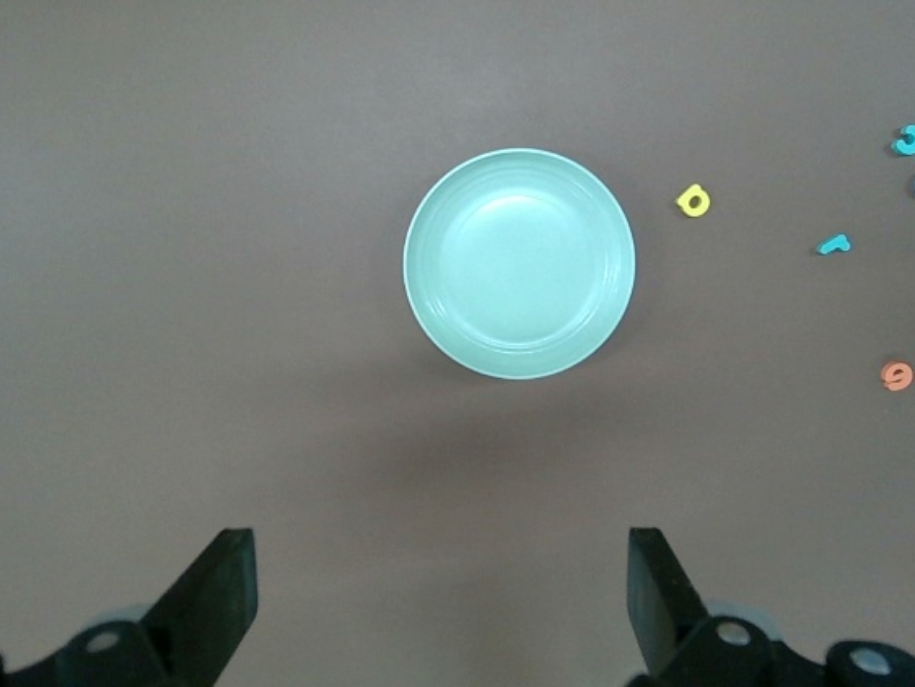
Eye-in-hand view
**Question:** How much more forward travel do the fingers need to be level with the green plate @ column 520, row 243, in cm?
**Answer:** 39.7 cm

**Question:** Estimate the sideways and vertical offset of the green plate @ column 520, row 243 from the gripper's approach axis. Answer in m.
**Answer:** 0.041 m right / 0.080 m up

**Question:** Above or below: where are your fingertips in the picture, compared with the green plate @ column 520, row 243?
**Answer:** below

